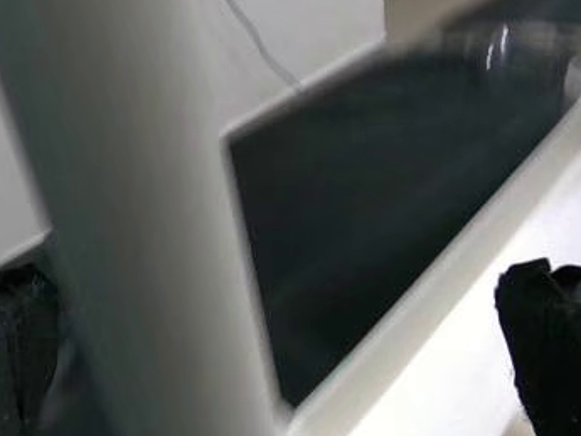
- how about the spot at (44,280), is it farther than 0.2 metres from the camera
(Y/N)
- N.
